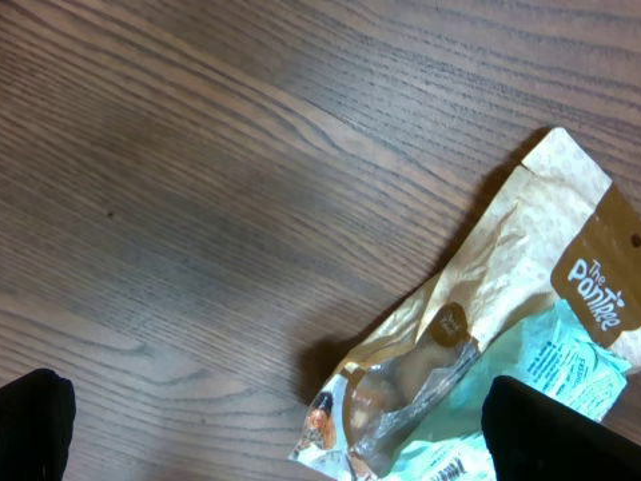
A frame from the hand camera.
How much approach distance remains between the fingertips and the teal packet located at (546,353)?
Approximately 8.5 centimeters.

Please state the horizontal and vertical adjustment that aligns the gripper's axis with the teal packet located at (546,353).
12.7 centimeters right, 6.1 centimeters down.

